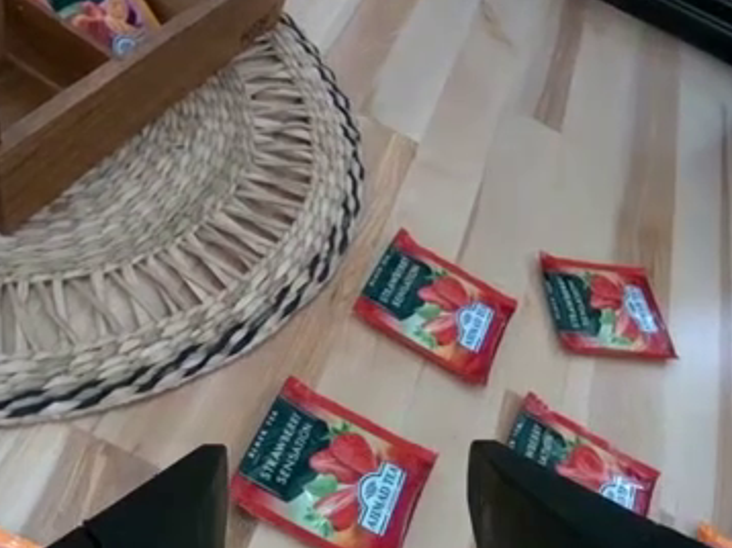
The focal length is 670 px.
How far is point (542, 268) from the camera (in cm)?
38.2
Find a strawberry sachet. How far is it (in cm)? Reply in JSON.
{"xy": [332, 477], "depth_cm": 28.0}
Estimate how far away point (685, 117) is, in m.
0.52
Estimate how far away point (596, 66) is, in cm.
51.9
